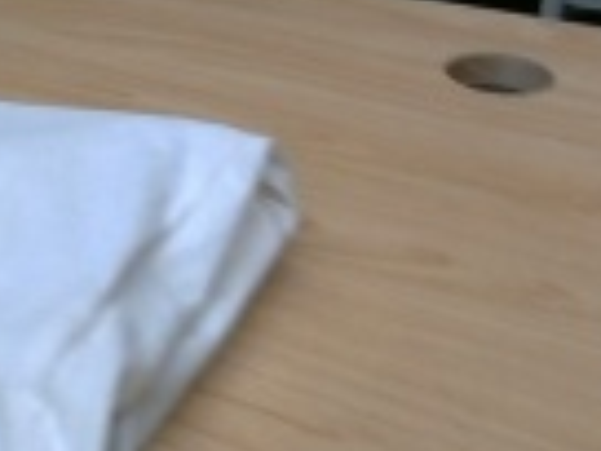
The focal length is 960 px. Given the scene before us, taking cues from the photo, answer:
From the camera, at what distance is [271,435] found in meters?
0.257

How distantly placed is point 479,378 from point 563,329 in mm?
37

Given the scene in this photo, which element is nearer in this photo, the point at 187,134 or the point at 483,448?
the point at 483,448

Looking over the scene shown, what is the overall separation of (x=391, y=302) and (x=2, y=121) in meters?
0.152

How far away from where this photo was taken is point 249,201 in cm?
29.3

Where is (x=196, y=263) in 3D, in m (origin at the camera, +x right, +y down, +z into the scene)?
(-0.030, 0.011, 0.275)

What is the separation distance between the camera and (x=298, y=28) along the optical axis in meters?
0.510

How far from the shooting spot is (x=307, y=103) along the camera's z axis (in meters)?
0.432

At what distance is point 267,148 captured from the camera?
30.4 centimetres

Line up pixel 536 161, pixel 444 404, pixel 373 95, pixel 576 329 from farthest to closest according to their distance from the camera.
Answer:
pixel 373 95 → pixel 536 161 → pixel 576 329 → pixel 444 404

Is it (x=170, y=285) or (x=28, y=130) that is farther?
(x=28, y=130)

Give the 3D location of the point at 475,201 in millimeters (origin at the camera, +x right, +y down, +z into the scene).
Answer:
(62, -9, 366)

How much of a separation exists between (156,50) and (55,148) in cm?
18.8

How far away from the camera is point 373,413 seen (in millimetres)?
267

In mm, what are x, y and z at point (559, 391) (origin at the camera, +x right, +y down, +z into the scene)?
(70, 45, 281)

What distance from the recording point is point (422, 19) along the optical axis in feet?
1.732

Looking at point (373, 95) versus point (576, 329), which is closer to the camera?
point (576, 329)

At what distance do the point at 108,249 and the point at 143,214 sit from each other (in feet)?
0.063

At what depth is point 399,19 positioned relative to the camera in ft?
1.729

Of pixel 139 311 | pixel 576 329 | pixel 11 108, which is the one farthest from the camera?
pixel 11 108

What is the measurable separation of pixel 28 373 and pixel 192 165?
0.328 ft

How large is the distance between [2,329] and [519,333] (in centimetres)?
15.5

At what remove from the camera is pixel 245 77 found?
45.5cm
